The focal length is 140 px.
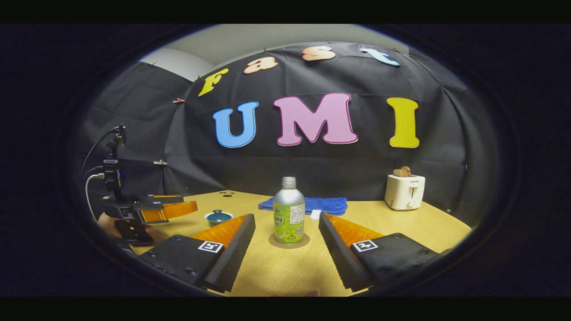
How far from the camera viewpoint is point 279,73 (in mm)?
516

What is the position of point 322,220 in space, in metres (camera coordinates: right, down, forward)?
(0.038, 0.058, 0.129)

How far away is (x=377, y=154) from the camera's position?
483 millimetres

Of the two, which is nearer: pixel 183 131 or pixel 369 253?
pixel 369 253

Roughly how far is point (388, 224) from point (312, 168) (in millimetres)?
431

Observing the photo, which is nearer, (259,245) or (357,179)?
(259,245)

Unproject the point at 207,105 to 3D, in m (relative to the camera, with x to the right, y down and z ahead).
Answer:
(-0.516, -0.490, 0.655)

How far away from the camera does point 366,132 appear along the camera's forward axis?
1.564ft

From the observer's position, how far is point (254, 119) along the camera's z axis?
24.55 inches

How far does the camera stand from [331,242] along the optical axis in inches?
3.67

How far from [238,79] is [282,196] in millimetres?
822

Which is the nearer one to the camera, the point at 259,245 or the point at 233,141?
the point at 259,245

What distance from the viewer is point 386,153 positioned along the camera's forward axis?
46.3 centimetres

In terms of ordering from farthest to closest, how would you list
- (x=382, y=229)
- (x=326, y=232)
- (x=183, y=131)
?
(x=183, y=131), (x=382, y=229), (x=326, y=232)

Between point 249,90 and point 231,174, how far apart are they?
22.98 inches

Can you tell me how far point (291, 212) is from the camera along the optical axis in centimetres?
25.5

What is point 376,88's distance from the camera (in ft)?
1.252

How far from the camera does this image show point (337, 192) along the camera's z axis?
0.596m

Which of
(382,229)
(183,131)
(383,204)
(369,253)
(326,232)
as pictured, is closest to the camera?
(369,253)

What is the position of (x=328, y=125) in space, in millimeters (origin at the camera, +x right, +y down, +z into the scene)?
(184, -221, 525)

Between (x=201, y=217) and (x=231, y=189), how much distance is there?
1.437 ft

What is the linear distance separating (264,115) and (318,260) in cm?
67.0

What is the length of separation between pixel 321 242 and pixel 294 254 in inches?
3.21
